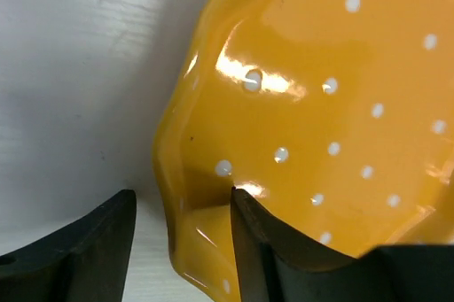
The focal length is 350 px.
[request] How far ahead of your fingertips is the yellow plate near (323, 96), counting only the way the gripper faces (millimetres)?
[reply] 32 millimetres
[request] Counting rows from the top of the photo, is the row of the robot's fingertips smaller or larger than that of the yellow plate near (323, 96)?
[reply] larger
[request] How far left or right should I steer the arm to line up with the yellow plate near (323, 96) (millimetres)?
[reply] 61 millimetres to the right
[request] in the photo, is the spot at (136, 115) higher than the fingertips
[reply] yes
